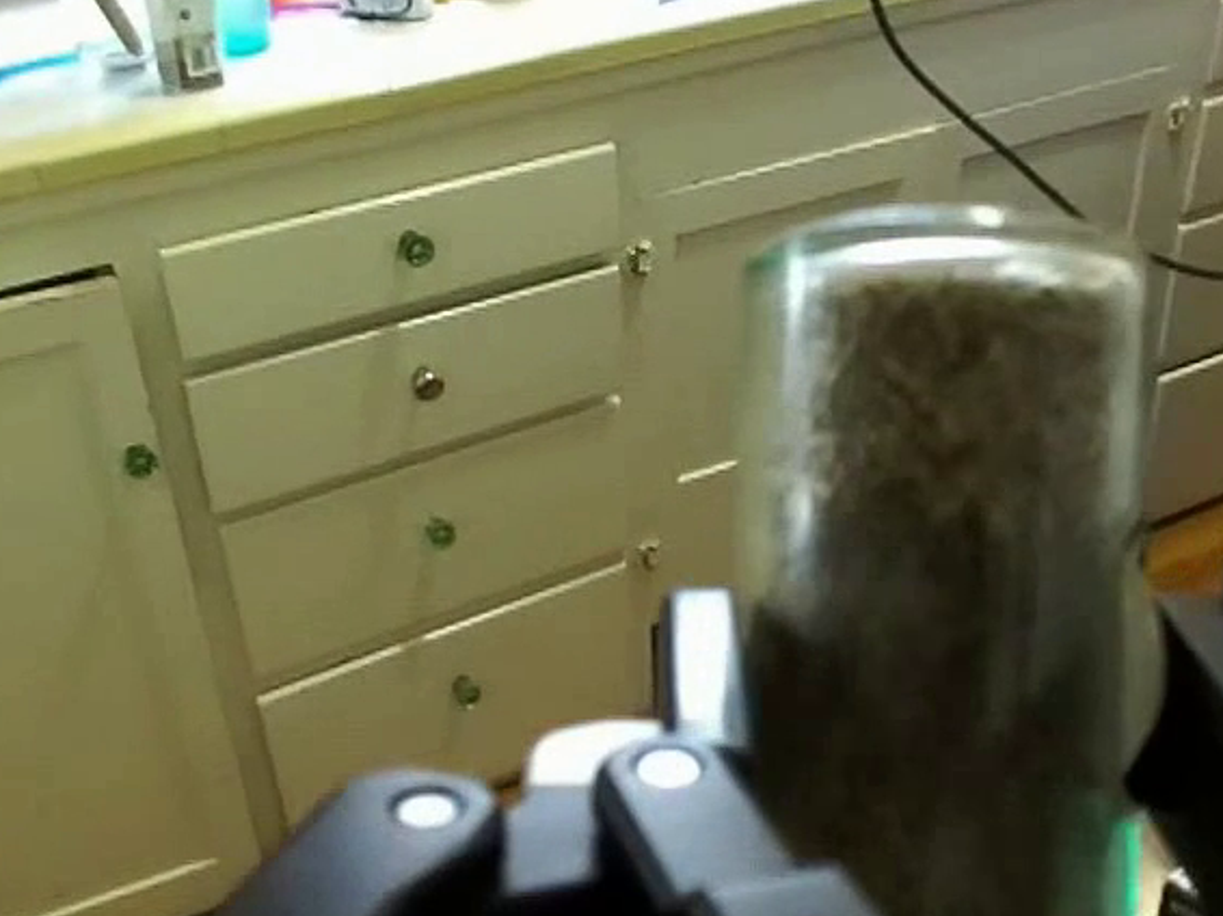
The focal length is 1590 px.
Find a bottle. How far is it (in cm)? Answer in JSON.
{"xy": [949, 485], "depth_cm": 15.4}
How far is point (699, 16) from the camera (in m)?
1.524
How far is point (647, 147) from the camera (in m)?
1.556
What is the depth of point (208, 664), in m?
1.615
